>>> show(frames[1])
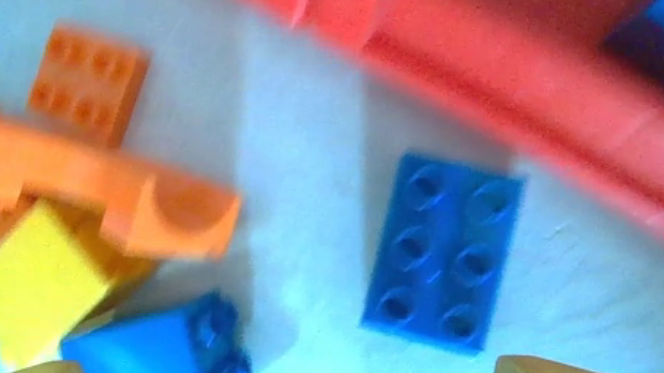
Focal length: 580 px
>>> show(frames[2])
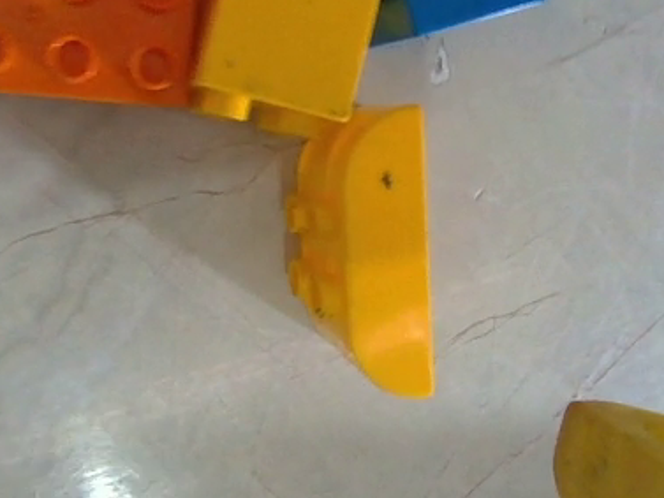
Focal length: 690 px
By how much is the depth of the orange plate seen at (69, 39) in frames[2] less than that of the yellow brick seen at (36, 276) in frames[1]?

2.5 cm

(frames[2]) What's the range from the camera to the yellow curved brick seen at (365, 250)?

14.4 cm

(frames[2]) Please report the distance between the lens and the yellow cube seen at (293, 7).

13.6 cm

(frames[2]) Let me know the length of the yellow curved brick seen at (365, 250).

5.4 cm

